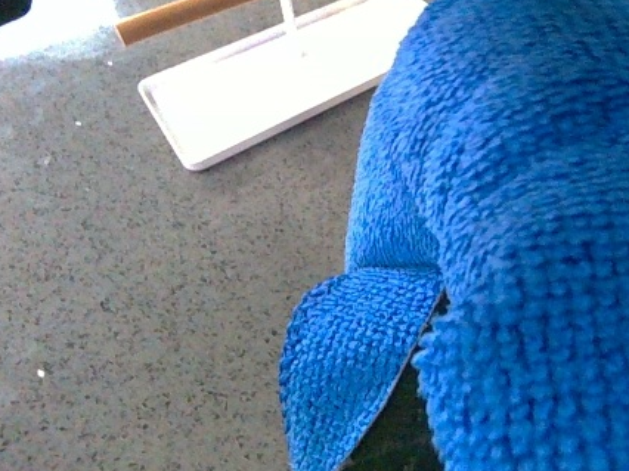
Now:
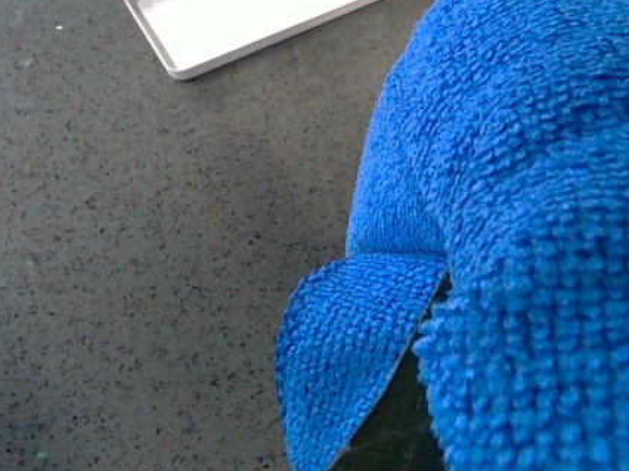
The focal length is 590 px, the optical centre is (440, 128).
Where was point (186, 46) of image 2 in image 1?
[199, 135]
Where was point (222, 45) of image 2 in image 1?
[236, 133]
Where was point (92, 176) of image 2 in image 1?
[107, 276]
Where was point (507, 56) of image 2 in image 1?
moved
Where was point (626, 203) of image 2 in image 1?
on the gripper
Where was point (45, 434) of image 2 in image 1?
out of view
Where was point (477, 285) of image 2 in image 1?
on the gripper
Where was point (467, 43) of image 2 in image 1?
moved
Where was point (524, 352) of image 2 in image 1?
on the gripper
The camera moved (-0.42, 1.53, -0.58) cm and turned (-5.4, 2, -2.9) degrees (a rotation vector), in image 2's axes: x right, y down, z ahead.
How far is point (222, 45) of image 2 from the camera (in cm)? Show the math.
Same point in image 1: (236, 133)
Lens distortion: small
Without the rotation = (236, 133) rotated by (5.4, -2, 2.9) degrees = (213, 66)
Parallax in y = 66 − 45 = 21 px
Pixels from centre = 66 − 128 = -62 px
Depth = (focal length × move down − pixels from centre × move ahead) ÷ parallax = (590 × 1.53 − (-62) × (-0.58)) ÷ 21 = (902.7 − 35.96) ÷ 21 = 866.74 ÷ 21 = 41.3 cm
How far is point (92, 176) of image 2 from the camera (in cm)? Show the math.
Same point in image 1: (107, 276)
Lens distortion: small
Without the rotation = (107, 276) rotated by (5.4, -2, 2.9) degrees = (80, 203)
Parallax in y = 203 − 176 = 27 px
Pixels from centre = 203 − 128 = 75 px
Depth = (focal length × move down − pixels from centre × move ahead) ÷ parallax = (590 × 1.53 − 75 × (-0.58)) ÷ 27 = (902.7 − (-43.5)) ÷ 27 = 946.2 ÷ 27 = 35.0 cm
